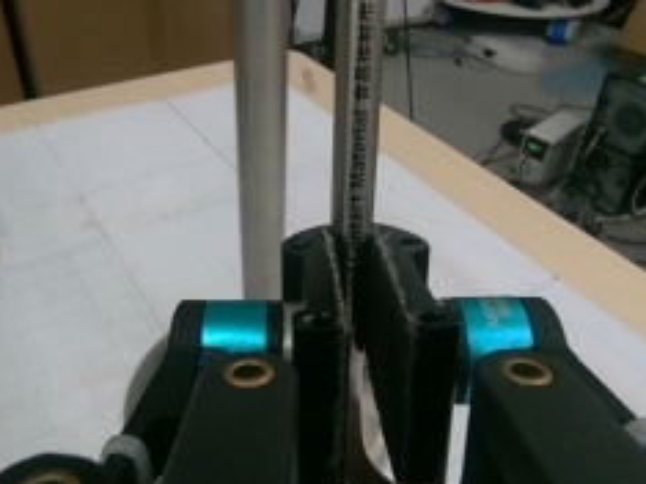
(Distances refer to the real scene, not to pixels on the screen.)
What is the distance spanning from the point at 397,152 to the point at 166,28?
1.60m

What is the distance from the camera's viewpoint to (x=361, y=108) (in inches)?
3.79

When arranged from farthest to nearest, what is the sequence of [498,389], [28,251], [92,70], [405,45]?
[405,45] > [92,70] > [28,251] > [498,389]

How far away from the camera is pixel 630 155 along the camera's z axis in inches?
61.00

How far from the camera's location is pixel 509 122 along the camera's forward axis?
81.07 inches

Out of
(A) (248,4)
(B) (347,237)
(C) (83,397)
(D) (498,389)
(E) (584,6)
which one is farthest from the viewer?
(E) (584,6)

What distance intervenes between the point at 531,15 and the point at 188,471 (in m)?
2.93

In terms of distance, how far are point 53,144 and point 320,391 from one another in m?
0.52

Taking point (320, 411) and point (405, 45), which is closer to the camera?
point (320, 411)

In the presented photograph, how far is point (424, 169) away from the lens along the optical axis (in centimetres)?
54.6

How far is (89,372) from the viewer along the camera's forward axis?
0.33 m

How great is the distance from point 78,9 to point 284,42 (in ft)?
5.97

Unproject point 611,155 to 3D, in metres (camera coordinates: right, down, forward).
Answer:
(0.742, -0.223, 1.590)

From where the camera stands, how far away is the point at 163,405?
2.81 inches

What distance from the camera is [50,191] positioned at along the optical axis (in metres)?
0.47

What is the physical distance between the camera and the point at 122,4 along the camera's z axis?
5.946ft

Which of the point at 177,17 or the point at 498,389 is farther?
the point at 177,17

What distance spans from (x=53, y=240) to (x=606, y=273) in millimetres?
403

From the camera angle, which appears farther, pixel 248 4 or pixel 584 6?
pixel 584 6

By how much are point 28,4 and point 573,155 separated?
63.61 inches

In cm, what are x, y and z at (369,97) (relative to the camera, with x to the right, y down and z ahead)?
(0.7, -2.3, 9.6)

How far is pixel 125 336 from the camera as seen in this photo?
0.35 m

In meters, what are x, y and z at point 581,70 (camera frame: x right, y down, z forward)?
(1.051, -0.702, 2.516)
